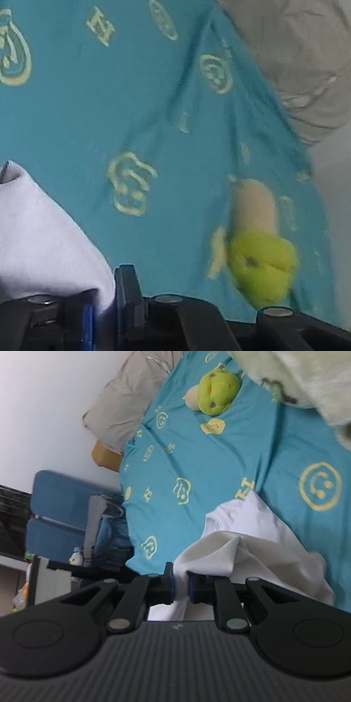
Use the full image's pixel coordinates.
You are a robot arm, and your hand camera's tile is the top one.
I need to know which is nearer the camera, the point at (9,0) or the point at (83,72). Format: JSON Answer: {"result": "point at (9,0)"}
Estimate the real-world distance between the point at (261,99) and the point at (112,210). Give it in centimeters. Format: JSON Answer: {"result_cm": 68.1}
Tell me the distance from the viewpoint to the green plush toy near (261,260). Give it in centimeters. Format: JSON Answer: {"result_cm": 70.6}
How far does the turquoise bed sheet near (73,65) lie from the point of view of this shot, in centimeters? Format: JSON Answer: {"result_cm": 55.7}
